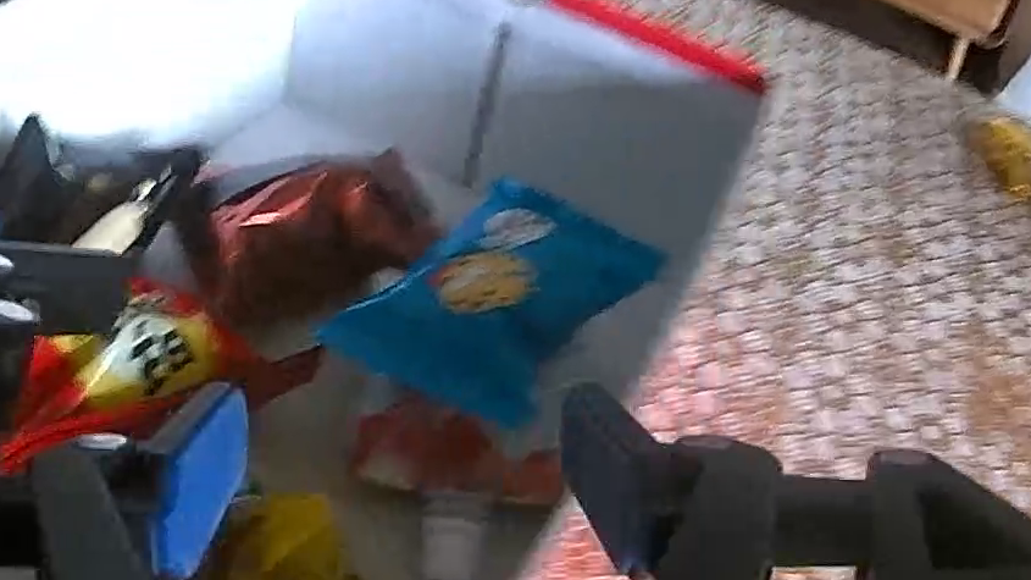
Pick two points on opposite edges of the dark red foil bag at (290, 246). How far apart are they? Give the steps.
Actual span ≈ 8.4 cm
Edge pixels: (199, 283), (420, 195)
Span in the image = √((420 - 199)² + (283 - 195)²) = 238 px
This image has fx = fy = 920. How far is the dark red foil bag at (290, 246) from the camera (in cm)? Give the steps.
Distance from the camera = focal length × actual span / span in the image = 920 × 8.4 / 238 = 32.5 cm
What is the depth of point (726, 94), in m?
0.297
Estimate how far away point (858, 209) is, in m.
0.420
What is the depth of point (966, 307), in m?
0.376
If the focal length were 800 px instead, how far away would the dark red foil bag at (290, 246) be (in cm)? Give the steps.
Distance from the camera = focal length × actual span / span in the image = 800 × 8.4 / 238 = 28.2 cm
